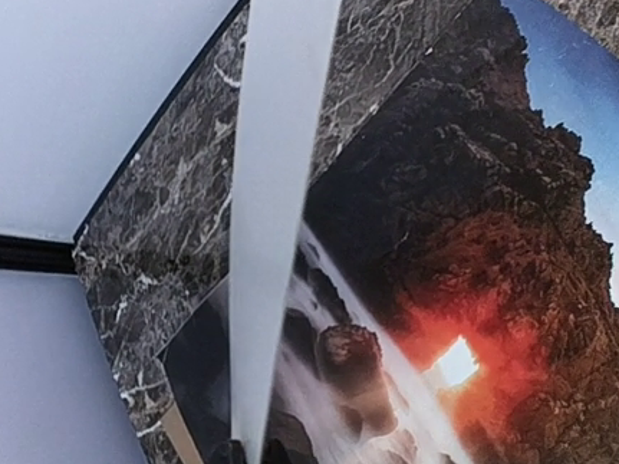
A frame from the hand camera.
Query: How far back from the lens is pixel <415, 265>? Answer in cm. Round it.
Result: 28 cm
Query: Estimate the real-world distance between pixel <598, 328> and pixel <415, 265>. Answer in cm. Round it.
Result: 11 cm
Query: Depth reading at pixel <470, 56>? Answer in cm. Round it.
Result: 27 cm
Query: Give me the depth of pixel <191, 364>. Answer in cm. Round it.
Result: 38 cm
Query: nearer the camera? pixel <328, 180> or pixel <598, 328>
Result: Pixel <598, 328>
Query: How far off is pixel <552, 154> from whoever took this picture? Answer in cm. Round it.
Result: 24 cm
